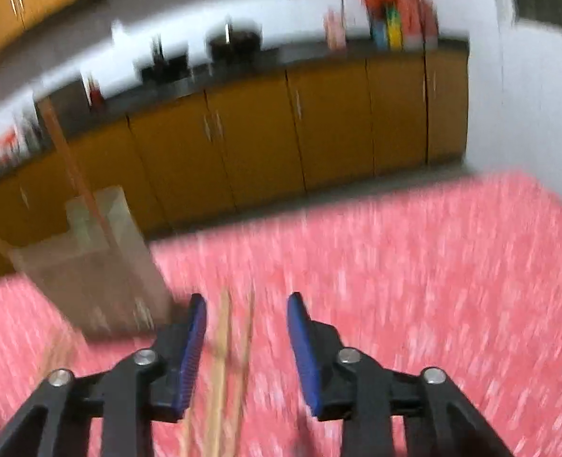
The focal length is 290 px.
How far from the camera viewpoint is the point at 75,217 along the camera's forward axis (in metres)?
0.244

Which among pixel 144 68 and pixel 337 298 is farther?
pixel 144 68

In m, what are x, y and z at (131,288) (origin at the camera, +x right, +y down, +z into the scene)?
(-0.137, 0.056, 0.240)

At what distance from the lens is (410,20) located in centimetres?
127.8

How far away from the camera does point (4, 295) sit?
35.9 cm

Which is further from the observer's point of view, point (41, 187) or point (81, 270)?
point (41, 187)

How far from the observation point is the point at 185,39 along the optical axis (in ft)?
4.721

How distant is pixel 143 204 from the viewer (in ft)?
4.564

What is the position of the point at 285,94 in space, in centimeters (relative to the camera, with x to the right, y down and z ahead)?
(3.5, -62.0, 125.0)

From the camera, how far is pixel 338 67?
4.009ft

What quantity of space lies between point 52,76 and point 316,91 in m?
1.716

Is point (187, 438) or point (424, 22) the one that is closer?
point (187, 438)

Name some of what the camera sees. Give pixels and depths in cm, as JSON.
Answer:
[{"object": "red patterned tablecloth", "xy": [413, 281], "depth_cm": 29.5}]

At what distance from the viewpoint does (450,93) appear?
1.385m

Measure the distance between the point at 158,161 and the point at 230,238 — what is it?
1.072 metres

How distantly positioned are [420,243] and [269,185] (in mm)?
1204

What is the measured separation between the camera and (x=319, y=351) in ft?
0.277

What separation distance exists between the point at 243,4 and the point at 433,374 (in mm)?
1954
